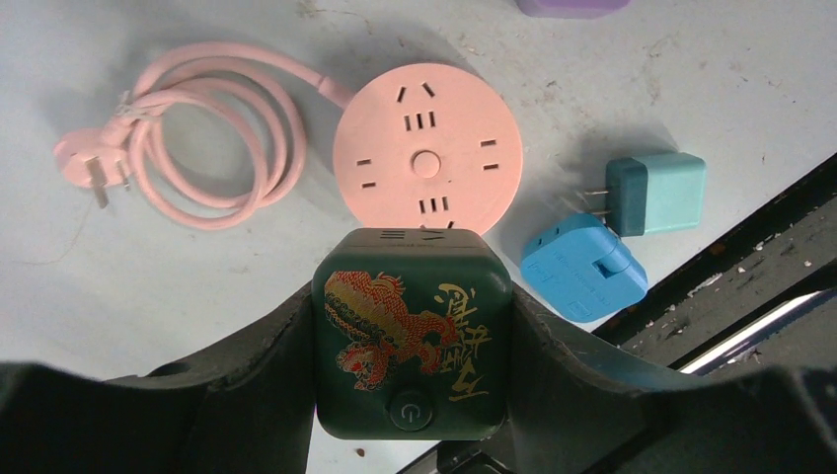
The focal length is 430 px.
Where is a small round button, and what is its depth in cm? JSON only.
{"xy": [411, 409], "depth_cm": 12.0}
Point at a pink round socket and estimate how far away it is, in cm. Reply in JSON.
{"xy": [428, 147], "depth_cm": 22.1}
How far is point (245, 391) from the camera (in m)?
0.070
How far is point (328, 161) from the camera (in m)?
0.256
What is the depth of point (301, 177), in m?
0.260
